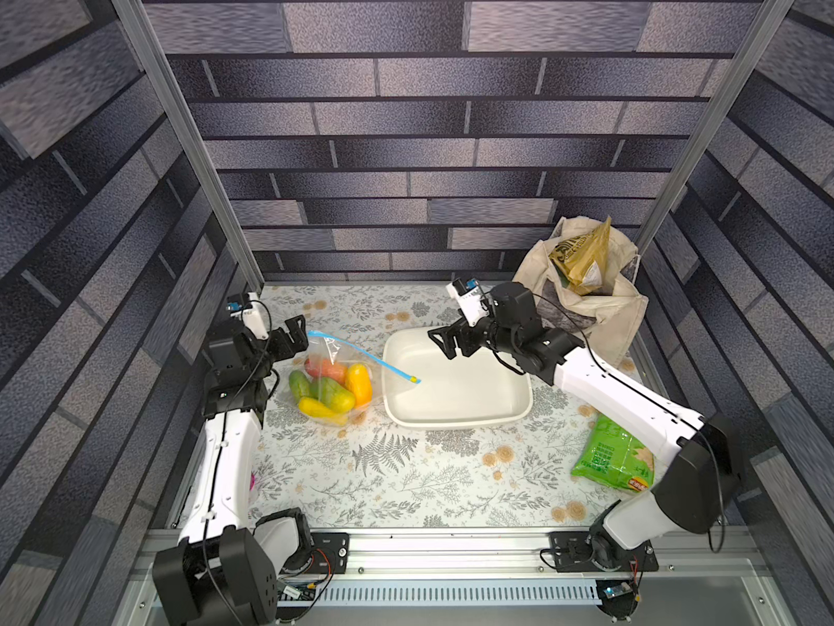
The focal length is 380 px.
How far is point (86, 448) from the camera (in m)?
0.63
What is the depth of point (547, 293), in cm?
98.6
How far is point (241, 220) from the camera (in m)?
1.09
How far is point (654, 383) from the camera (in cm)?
106.1
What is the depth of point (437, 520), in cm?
79.5
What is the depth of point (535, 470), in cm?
86.0
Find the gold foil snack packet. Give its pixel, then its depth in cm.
(578, 260), 94.8 cm
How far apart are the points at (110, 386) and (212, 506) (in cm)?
41.3
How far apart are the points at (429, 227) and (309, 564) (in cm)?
87.7
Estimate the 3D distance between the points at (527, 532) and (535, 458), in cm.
15.8
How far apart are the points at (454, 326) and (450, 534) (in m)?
0.45
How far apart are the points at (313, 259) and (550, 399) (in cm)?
81.7
